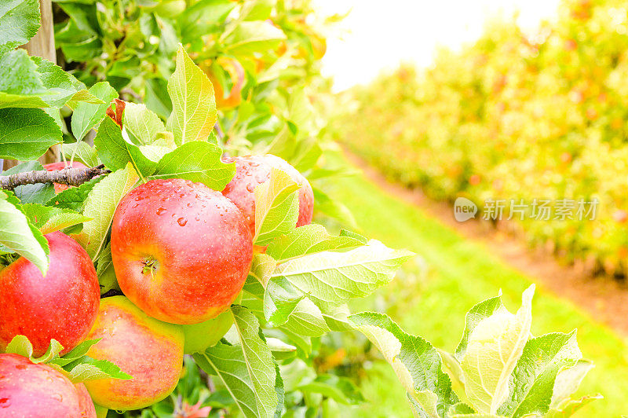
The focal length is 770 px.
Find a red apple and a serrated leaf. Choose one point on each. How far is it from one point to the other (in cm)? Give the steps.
Red apple: at (180, 250), depth ≈ 39.0 cm
Serrated leaf: at (343, 272), depth ≈ 41.9 cm
Gap across the image ≈ 8.4 cm
Depth gap = 41.9 - 39.0 = 2.9 cm
Distance = √(gap across the image² + depth gap²) = √(8.4² + 2.9²) = 8.9 cm
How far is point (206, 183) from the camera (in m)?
0.42
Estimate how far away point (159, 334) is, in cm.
41.5
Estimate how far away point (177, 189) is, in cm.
40.5
